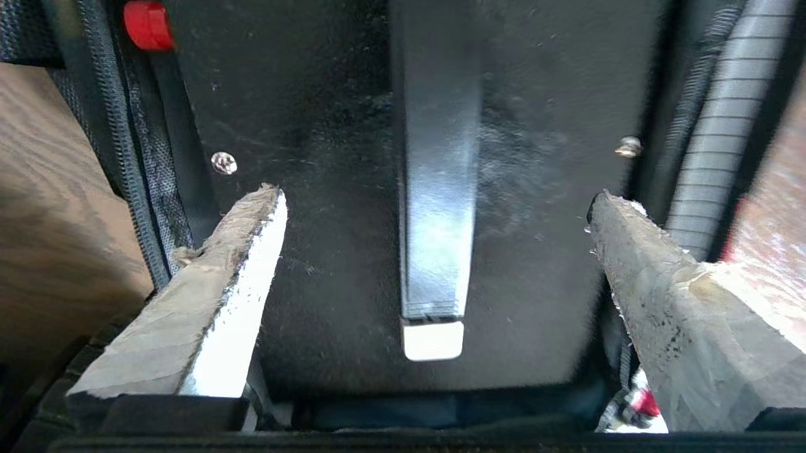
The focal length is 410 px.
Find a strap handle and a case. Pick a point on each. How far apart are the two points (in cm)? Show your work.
Strap handle: pixel (435, 189), depth ~ 13.7 cm
Case: pixel (327, 95), depth ~ 13.8 cm
Gap in the image plane ~ 4.9 cm
Depth gap = 13.8 - 13.7 = 0.1 cm
Distance = sqrt(gap in the image plane**2 + depth gap**2) = sqrt(4.9**2 + 0.1**2) = 4.9 cm
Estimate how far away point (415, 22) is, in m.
0.11
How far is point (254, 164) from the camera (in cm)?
14.8
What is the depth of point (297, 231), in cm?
16.0
